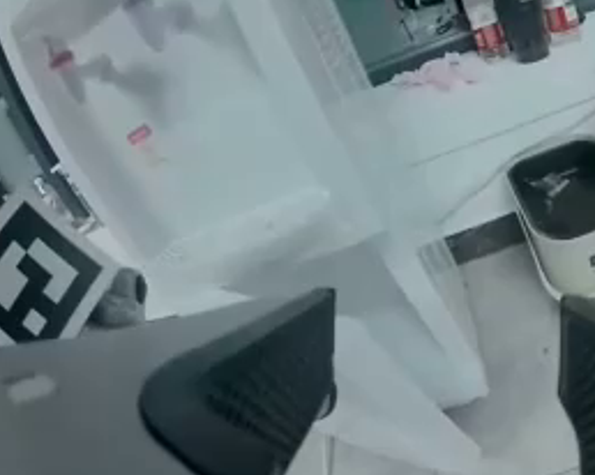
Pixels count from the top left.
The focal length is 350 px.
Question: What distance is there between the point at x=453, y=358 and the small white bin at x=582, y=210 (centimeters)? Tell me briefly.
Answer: Approximately 33.7 centimetres.

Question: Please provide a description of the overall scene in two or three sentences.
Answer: The image shows a tilted, somewhat blurred view of a white work surface with a large pale container holding a few small items. A light-coloured bin with a dark interior stands at the right, and a pink cloth lies near a dark cup-like object and red-and-white items at the top. Dark gripper fingers and a black-and-white patterned marker are visible in the foreground.

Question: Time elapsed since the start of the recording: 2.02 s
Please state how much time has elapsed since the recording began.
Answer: 2.02 seconds

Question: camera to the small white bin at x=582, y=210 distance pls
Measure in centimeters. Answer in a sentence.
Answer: It's 47.0 centimetres away.

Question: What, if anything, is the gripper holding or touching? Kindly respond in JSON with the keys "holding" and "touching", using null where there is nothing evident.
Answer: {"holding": null, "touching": null}

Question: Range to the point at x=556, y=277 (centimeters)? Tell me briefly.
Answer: Depth: 44.6 centimetres.

